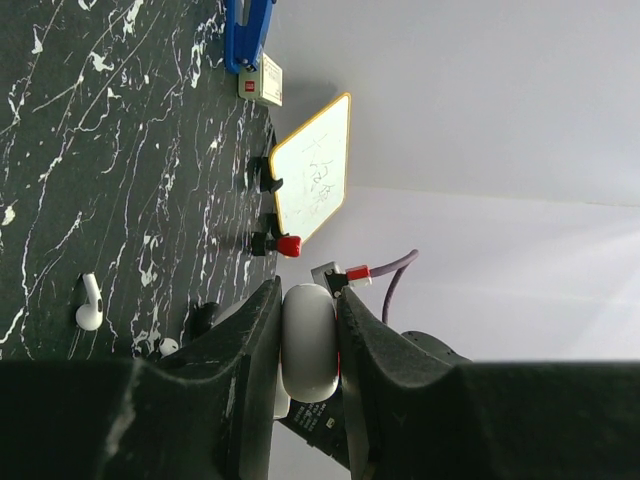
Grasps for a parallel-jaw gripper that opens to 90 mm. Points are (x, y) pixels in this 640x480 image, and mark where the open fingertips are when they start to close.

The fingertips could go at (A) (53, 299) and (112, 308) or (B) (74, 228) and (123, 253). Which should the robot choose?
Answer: A

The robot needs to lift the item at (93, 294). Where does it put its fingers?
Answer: [[64, 300], [104, 303]]

